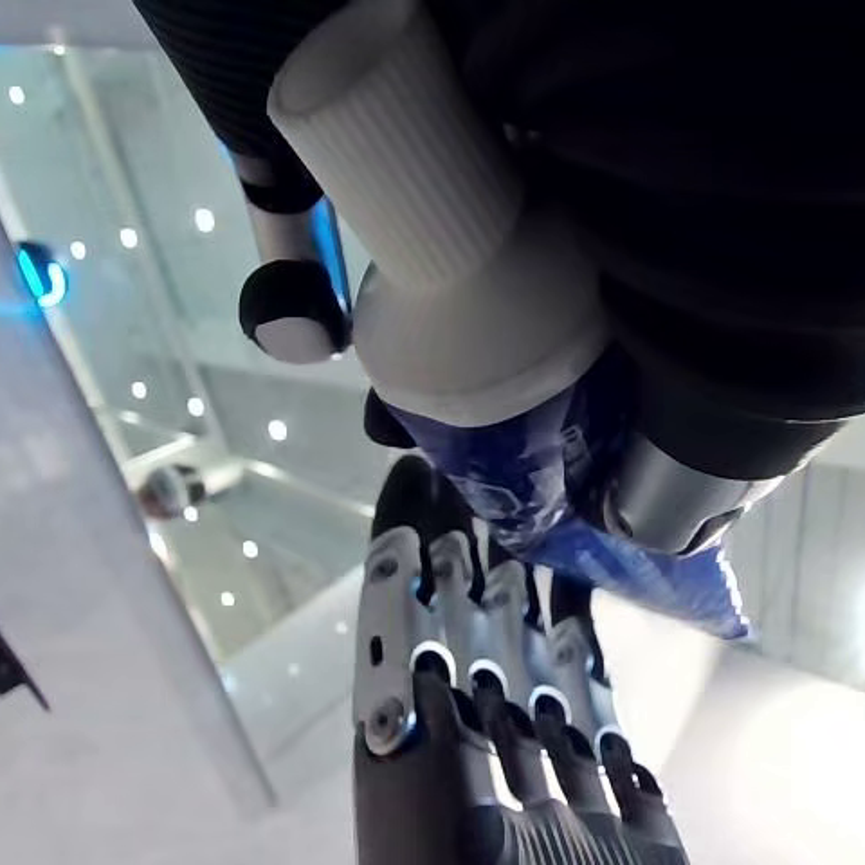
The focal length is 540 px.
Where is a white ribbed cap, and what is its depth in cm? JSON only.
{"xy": [418, 179], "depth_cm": 6.1}
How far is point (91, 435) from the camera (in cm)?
45.8
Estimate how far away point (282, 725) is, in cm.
64.4
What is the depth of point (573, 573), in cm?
12.4
